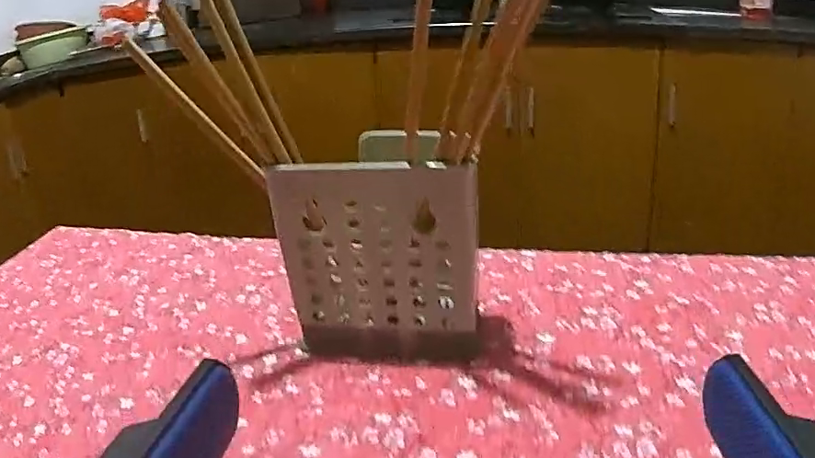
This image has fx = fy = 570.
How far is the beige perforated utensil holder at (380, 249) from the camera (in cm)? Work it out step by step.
Physical size ~ 12.7 cm
Opposite edges: (284, 260), (476, 260)
Size in the image = 476 - 284 = 192 px
Depth = focal length * physical size / size in the image = 570 * 12.7 / 192 = 37.7 cm
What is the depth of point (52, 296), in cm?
43.9
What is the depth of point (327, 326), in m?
0.378
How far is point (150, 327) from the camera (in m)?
0.404
